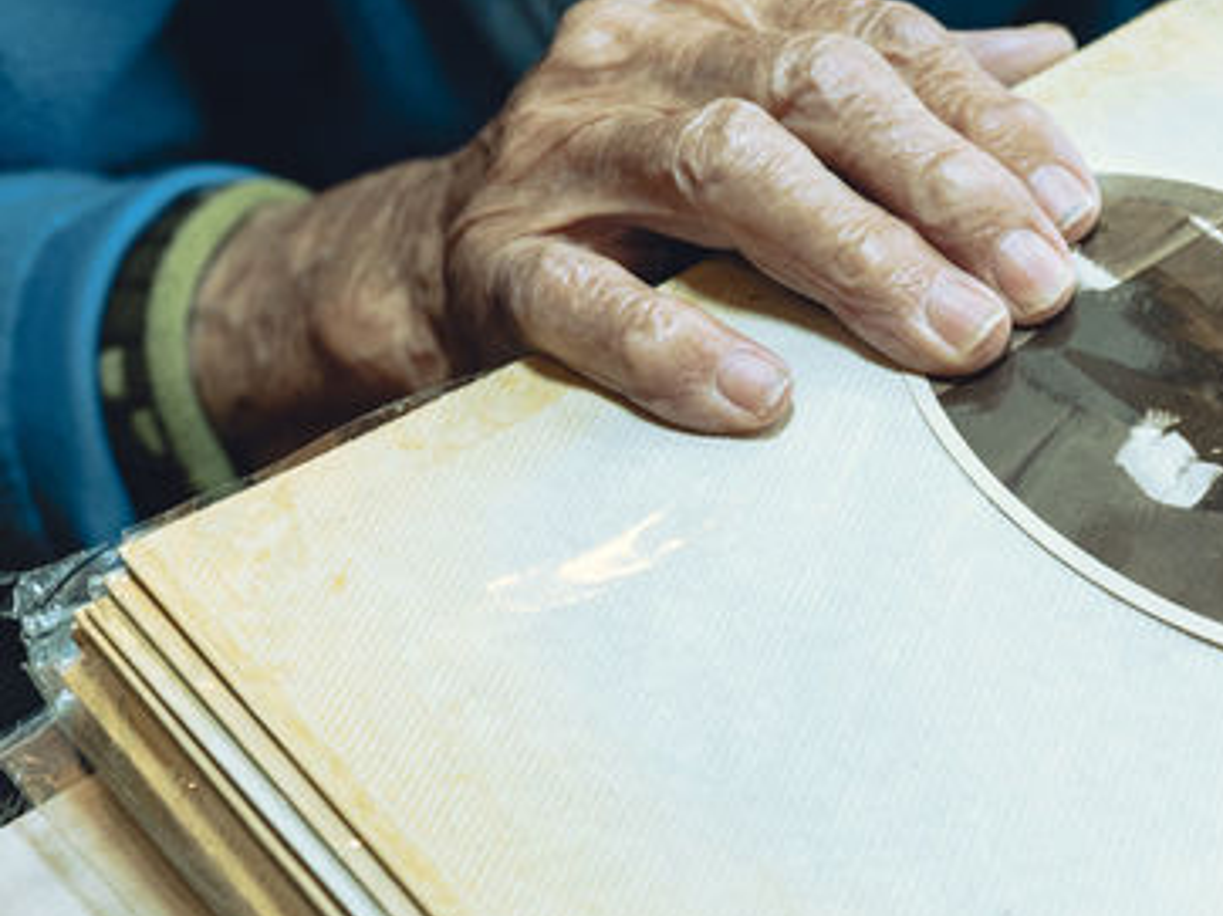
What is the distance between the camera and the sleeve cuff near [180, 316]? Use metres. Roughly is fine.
0.49 metres
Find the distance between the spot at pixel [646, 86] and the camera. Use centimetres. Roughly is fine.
41 centimetres
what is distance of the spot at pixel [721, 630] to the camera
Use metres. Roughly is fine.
0.32 metres
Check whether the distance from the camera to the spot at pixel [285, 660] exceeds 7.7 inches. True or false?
true
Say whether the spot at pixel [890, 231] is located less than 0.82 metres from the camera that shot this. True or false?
true
